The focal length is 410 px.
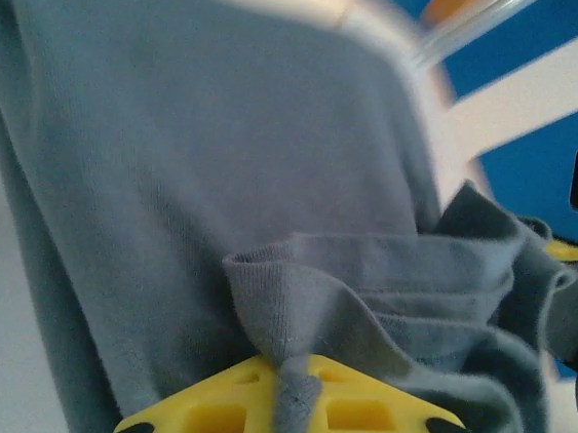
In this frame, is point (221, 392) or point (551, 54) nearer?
point (221, 392)

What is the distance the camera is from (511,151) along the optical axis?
72.2cm

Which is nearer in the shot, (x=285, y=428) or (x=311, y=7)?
(x=285, y=428)

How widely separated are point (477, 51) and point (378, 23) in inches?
8.19

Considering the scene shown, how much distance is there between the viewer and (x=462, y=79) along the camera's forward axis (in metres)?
0.779

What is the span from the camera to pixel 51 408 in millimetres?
250

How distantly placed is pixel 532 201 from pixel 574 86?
0.196 m

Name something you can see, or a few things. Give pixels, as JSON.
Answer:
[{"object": "shirt", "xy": [213, 156]}]

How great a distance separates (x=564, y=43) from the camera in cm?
67.8

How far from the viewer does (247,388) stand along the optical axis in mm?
74

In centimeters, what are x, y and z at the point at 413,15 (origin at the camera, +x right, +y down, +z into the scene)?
(21.8, -35.2, 71.6)

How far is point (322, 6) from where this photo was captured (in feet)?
2.068

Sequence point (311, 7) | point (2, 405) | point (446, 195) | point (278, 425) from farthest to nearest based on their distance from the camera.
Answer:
1. point (446, 195)
2. point (311, 7)
3. point (2, 405)
4. point (278, 425)

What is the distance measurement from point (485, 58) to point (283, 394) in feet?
2.752

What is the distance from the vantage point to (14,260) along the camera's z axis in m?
0.266

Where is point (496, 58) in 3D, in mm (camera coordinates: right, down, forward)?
(378, -287, 742)

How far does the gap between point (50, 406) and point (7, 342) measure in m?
0.049

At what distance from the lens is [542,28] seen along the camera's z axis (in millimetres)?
697
